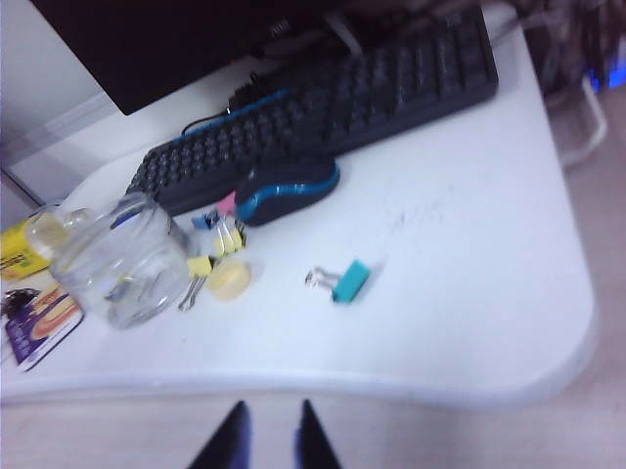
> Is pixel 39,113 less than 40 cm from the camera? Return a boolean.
false
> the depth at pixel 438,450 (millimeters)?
240 mm
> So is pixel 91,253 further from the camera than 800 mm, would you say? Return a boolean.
false
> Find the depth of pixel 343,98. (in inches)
17.0 in
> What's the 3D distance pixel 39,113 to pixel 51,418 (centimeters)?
59.8 cm
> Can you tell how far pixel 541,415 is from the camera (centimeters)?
22.8 cm
